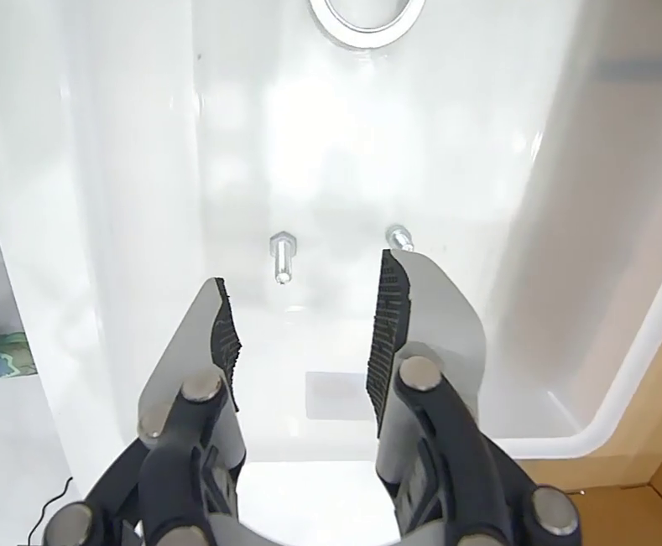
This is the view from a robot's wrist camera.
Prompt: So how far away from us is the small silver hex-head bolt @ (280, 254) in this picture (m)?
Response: 0.214 metres.

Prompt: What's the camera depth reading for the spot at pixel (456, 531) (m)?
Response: 0.059 metres from the camera.

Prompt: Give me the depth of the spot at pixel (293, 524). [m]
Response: It's about 0.324 metres away.

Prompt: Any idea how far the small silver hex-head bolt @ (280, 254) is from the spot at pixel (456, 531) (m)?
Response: About 0.169 metres, straight-line.

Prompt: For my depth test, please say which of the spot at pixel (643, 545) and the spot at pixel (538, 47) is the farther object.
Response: The spot at pixel (643, 545) lies farther out.

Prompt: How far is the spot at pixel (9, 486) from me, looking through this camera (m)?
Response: Maybe 1.178 metres.

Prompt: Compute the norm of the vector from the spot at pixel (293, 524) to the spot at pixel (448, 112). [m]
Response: About 0.325 metres.

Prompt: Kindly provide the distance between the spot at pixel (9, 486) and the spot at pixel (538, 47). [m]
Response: They're about 1.648 metres apart.

